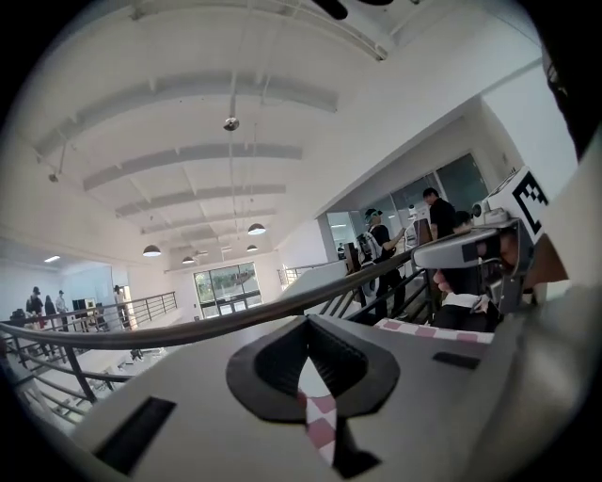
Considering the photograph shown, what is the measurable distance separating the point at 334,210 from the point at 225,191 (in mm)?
3380

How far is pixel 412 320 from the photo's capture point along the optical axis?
0.980 metres

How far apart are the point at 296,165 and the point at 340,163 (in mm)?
1755

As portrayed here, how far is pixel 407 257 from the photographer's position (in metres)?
1.016

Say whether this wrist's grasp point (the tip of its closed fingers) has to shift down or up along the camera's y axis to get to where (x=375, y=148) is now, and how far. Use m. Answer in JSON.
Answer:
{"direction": "up", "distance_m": 1.324}

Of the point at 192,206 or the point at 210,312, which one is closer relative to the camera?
the point at 192,206

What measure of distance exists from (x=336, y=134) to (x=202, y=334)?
2972 millimetres

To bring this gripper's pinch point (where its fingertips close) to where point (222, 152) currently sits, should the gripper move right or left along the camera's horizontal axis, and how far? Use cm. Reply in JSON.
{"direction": "left", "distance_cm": 177.5}

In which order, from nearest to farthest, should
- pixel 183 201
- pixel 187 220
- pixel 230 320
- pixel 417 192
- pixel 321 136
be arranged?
pixel 230 320
pixel 321 136
pixel 417 192
pixel 183 201
pixel 187 220

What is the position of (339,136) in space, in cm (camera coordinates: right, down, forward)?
(59.2, -183.0, 206.4)

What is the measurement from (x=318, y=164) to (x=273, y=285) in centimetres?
512.3

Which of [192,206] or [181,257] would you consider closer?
[192,206]

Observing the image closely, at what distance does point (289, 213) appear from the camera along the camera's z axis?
4.567 m

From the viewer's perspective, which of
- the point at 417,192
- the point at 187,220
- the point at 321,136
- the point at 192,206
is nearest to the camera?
the point at 321,136

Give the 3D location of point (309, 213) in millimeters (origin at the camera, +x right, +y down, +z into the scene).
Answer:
(136, -753, 3425)

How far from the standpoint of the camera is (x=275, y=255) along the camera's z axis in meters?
6.386

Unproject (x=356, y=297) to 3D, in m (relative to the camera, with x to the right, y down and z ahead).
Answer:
(0.997, 1.024, 2.576)

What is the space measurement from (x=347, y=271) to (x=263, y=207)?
4101mm

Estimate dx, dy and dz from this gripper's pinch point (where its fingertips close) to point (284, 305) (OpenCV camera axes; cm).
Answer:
(-9.2, 20.9, 46.8)

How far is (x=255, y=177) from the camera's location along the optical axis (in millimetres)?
3692

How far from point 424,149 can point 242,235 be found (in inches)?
270.08

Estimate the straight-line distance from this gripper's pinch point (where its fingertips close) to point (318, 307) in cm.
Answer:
232.6

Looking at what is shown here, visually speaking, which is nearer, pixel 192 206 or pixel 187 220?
pixel 192 206

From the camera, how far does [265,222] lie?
6.290 metres

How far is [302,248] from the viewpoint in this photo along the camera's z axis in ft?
15.345

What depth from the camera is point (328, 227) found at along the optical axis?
3783 millimetres

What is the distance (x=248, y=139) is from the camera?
248.6cm
